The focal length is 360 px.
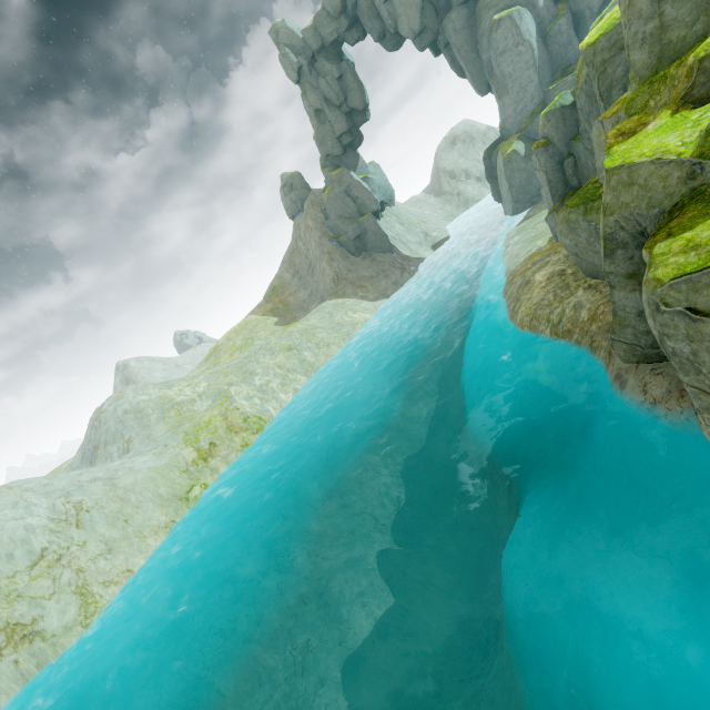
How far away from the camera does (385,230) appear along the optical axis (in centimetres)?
4516

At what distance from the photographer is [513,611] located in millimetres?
9266

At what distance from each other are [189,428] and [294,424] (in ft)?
24.2

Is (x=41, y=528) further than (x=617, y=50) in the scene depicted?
Yes

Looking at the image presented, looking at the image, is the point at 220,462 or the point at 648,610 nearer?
the point at 648,610

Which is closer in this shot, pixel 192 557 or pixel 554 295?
pixel 554 295

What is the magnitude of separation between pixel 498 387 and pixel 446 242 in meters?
34.2

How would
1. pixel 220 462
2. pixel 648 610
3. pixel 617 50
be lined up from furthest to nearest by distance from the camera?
pixel 220 462 > pixel 617 50 > pixel 648 610

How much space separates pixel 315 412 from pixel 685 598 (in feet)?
72.3

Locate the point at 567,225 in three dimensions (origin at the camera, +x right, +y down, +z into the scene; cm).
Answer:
(671, -408, 1122)

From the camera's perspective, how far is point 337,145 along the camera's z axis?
4316cm

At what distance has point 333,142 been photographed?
4294cm

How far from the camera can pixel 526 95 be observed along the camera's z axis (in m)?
30.4

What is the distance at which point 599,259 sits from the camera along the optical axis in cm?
1062

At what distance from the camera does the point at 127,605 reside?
53.7 ft

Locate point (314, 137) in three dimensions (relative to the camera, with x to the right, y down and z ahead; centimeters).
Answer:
(-489, -2633, 4288)

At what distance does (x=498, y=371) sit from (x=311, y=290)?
3261 centimetres

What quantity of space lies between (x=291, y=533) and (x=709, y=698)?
55.8 ft

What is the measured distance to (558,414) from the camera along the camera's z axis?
468 inches

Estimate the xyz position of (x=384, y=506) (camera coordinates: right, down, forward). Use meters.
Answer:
(1.71, 8.78, 20.59)

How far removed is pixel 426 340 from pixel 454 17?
29.1m

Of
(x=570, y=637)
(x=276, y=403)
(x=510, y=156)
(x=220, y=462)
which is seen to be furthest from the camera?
(x=510, y=156)

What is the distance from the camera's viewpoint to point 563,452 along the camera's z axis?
11.1 metres
